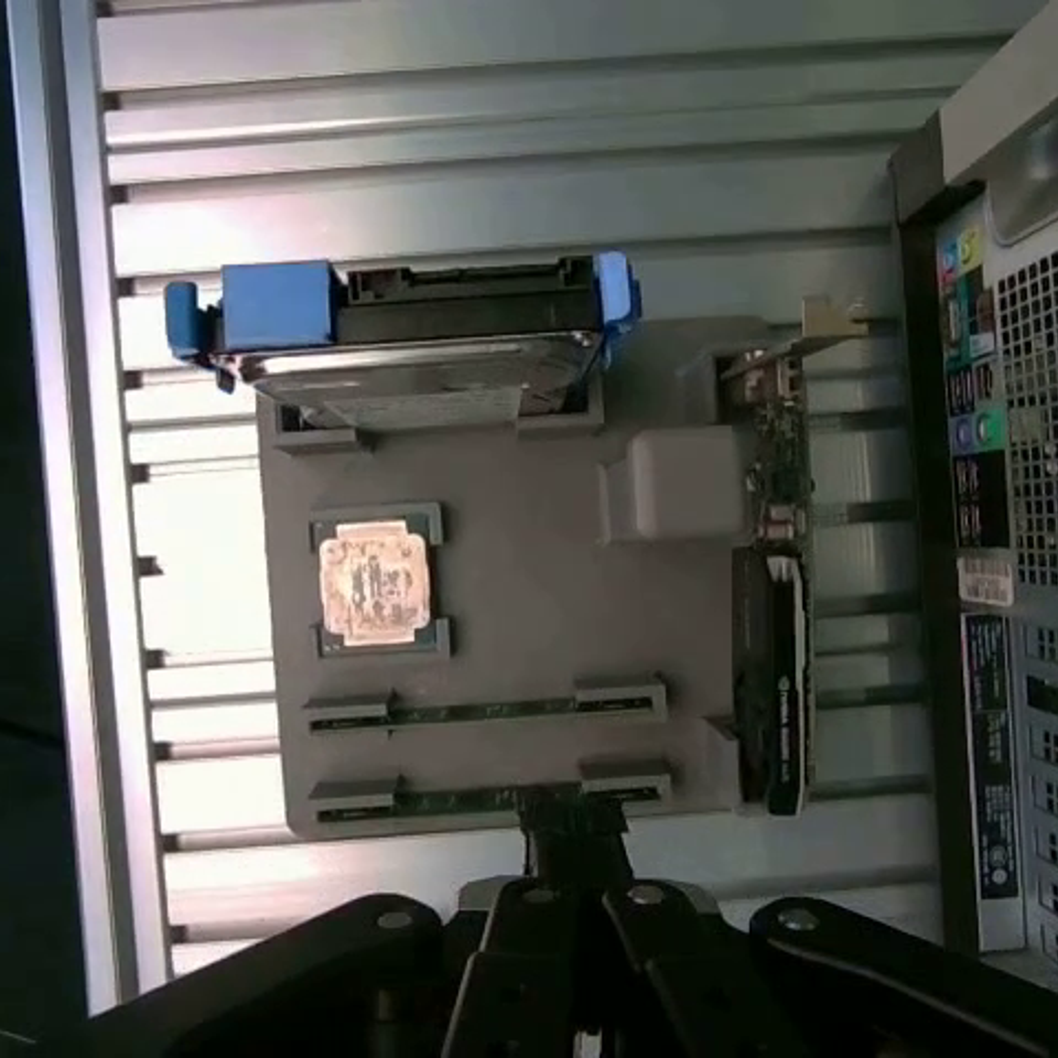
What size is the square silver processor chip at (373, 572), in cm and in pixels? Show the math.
Real span ≈ 4.9 cm
Opposite edges: (371, 523), (378, 644)
Apparent span = √((378 − 371)² + (644 − 523)²) = 121 px
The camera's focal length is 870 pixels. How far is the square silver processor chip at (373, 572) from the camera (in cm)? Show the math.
Distance from the camera = focal length × real span ÷ apparent span = 870 × 4.9 ÷ 121 = 35.2 cm
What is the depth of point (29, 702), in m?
1.18
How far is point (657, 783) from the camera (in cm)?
34.4
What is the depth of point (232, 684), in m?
0.37
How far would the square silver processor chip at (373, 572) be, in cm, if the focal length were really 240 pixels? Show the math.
Distance from the camera = focal length × real span ÷ apparent span = 240 × 4.9 ÷ 121 = 9.7 cm
